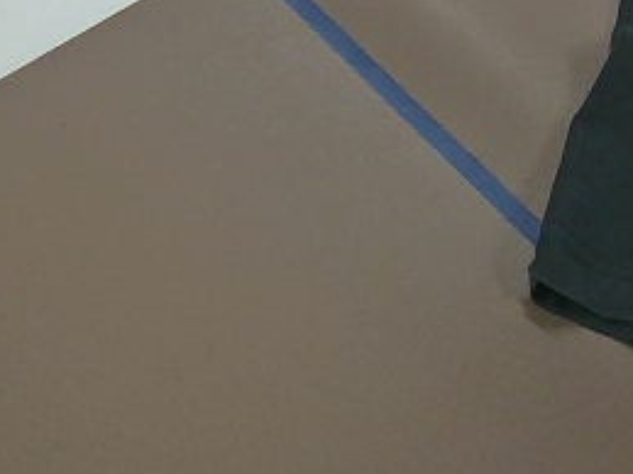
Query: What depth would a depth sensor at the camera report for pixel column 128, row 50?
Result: Approximately 52.9 cm.
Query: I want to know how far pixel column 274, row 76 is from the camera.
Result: Approximately 52.1 cm.
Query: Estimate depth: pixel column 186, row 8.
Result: Approximately 54.0 cm.
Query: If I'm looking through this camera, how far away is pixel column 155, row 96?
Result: Approximately 51.6 cm.
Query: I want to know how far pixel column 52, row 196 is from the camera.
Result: Approximately 49.1 cm.
